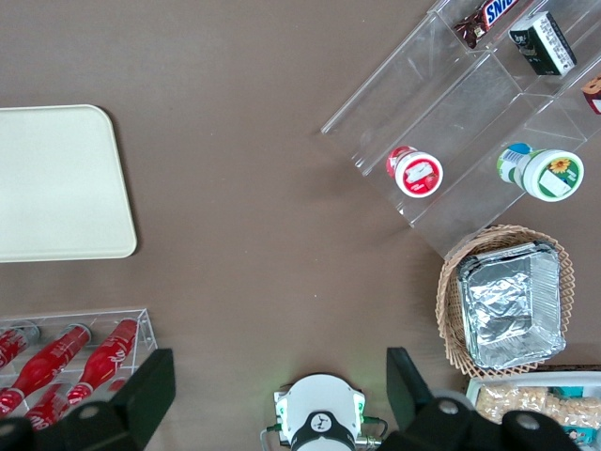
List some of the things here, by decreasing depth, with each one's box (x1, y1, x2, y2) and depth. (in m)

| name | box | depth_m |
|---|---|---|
| wicker basket | [436, 226, 575, 378] | 0.656 |
| foil tray | [457, 241, 565, 370] | 0.603 |
| clear acrylic shelf | [321, 0, 601, 257] | 0.576 |
| red white container | [386, 146, 443, 198] | 0.429 |

